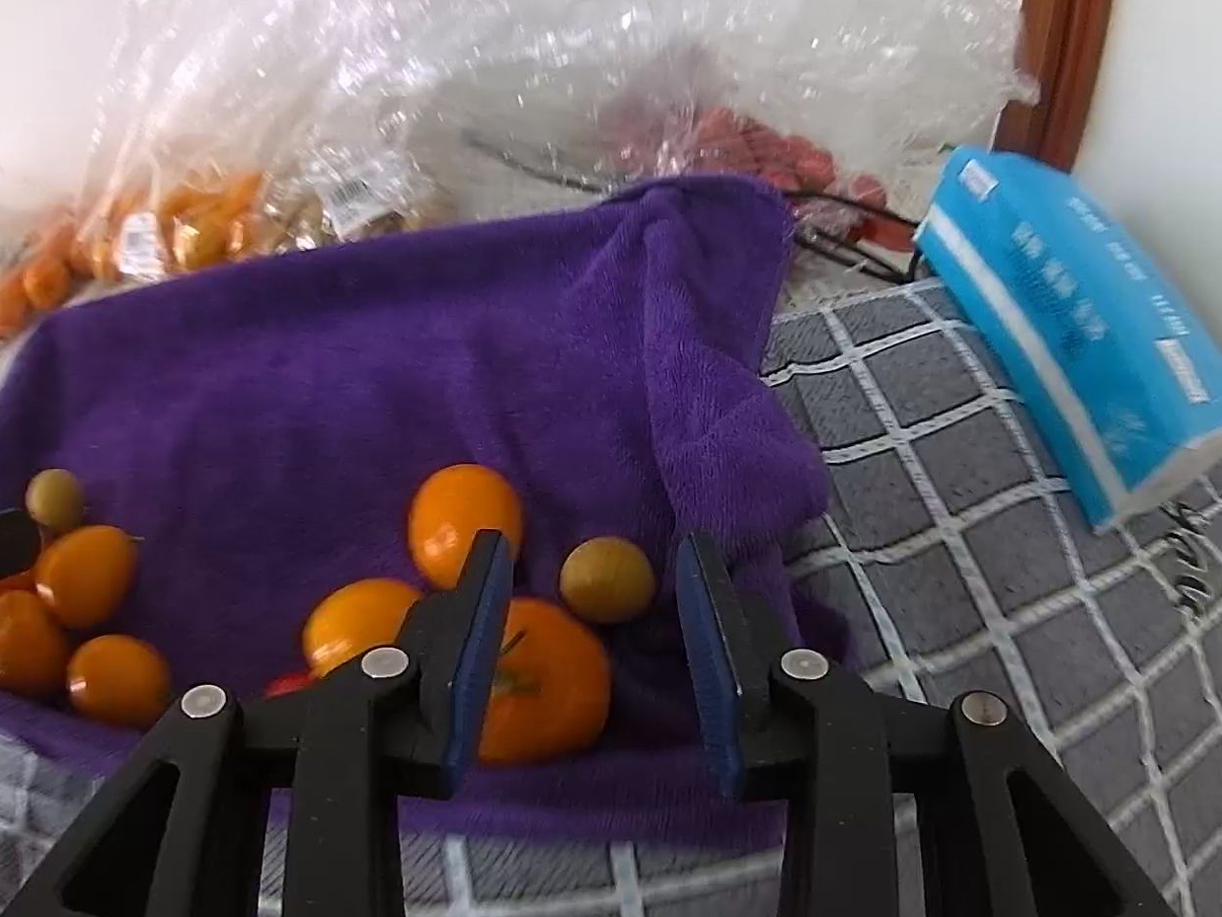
Depth-wise, which is further back, the small brownish-yellow round fruit seen at (607, 579) or the blue tissue pack seen at (1024, 255)? The blue tissue pack.
Is the width of the small brownish-yellow round fruit seen at (607, 579) above 5 centimetres? Reply YES or NO. NO.
